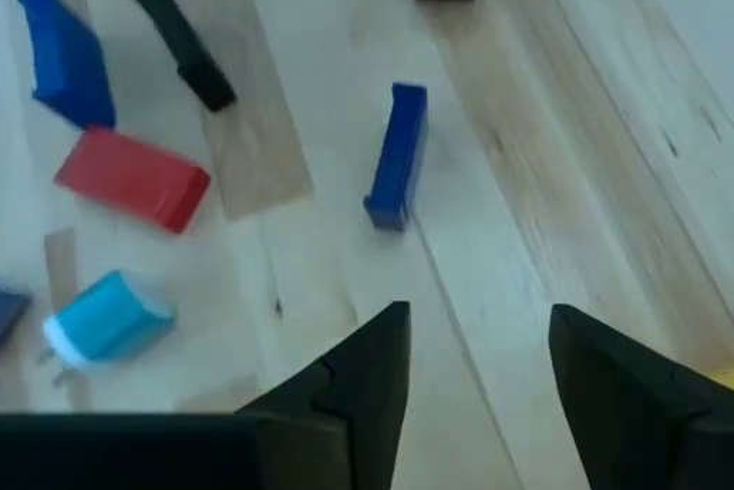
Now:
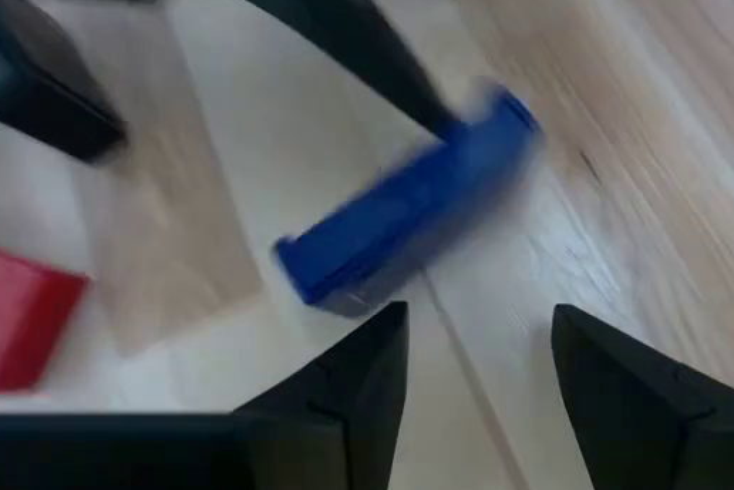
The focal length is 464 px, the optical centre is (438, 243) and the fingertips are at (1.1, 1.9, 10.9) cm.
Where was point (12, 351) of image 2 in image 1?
[176, 208]
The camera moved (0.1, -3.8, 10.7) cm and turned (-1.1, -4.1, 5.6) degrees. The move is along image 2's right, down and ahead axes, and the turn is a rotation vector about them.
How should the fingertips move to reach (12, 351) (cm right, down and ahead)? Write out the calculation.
In image 1: (176, 208)
Lens distortion: small
Without the rotation = (176, 208) rotated by (1.1, 4.1, -5.6) degrees = (215, 224)
Disparity in x = 215 − 12 = 203 px
Pixels from centre = 215 − 438 = -223 px
Depth = (focal length × move right − pixels from centre × move ahead) ÷ disparity = (464 × 0.1 − (-223) × 10.7) ÷ 203 = (46.4 − (-2386.1)) ÷ 203 = 2432.5 ÷ 203 = 12.0 cm
Right of the camera = (x − centre x) × depth ÷ focal length = (12 − 438) × 12.0 ÷ 464 = -11.0 cm
Down from the camera = (y − centre y) × depth ÷ focal length = (351 − 243) × 12.0 ÷ 464 = 2.8 cm
From the fingertips = (right, down, depth) − fingertips = (-11.0, 2.8, 12.0) − (1.1, 1.9, 10.9) = (-12.1, 0.9, 1.1) cm
Would the fingertips close on that exact spot? no
